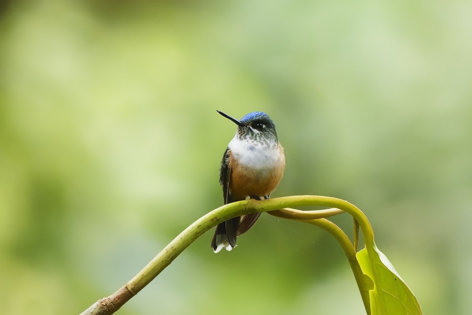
For the hummingbird, the width is 3.1 cm.
Along the camera's viewing axis, the hummingbird is 32.6 cm out.
